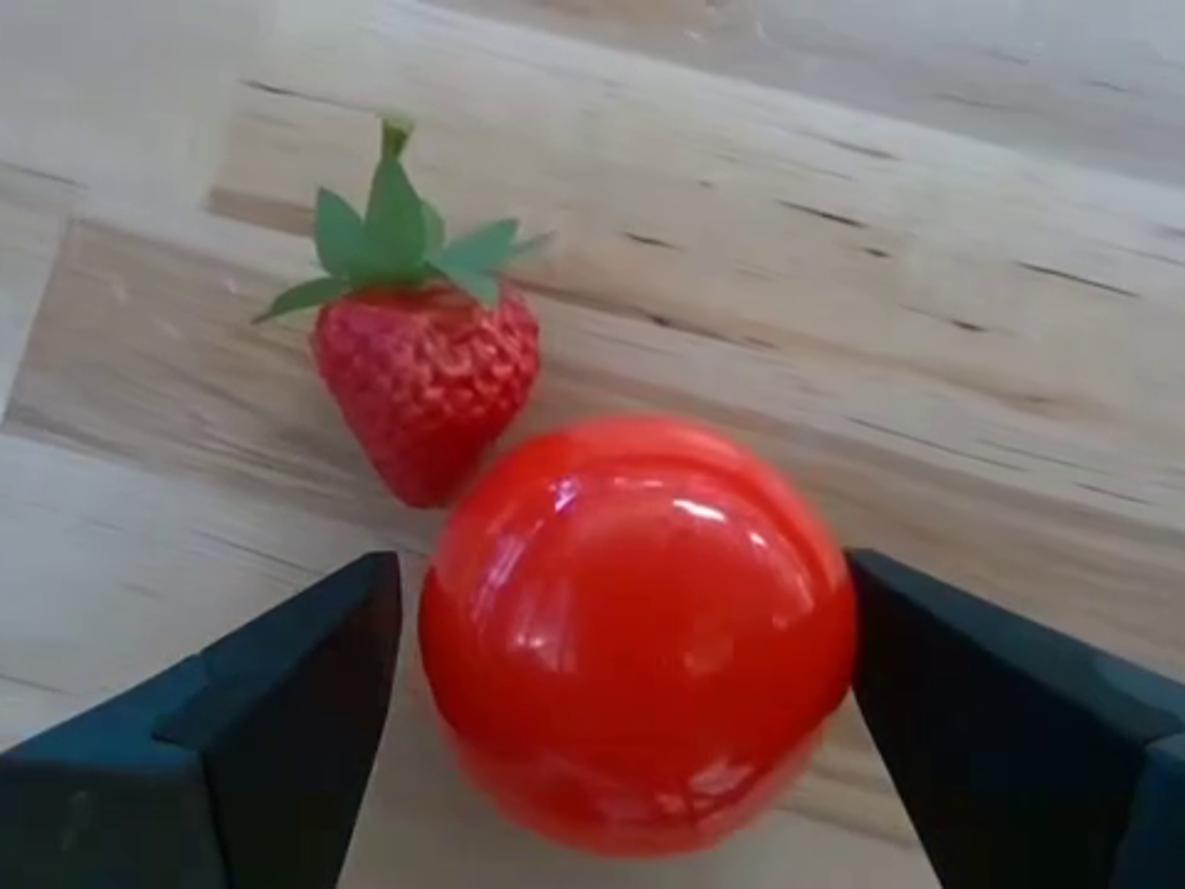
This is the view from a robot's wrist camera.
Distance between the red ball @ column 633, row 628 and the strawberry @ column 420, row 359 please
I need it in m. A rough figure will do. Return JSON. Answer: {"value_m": 0.04}
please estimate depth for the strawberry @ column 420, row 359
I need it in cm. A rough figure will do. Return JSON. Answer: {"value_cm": 10}
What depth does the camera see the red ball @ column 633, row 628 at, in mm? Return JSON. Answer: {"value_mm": 82}
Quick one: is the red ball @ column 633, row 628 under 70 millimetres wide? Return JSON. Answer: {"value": true}
